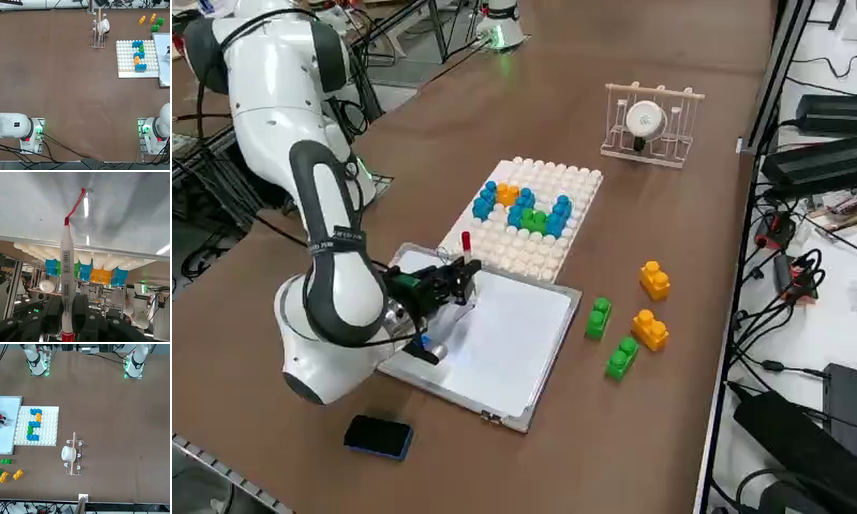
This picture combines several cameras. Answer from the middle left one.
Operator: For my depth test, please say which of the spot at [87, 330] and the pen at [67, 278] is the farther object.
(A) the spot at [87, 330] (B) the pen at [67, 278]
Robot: B
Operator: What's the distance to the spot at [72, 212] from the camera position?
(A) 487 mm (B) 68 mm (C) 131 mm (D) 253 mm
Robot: C
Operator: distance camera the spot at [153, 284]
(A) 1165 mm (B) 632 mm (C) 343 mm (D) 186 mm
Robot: A
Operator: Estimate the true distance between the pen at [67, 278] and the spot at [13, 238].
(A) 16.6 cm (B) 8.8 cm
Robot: A
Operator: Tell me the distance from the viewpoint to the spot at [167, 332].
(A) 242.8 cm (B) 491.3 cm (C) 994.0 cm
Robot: B
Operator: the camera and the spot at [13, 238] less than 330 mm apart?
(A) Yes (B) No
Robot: A
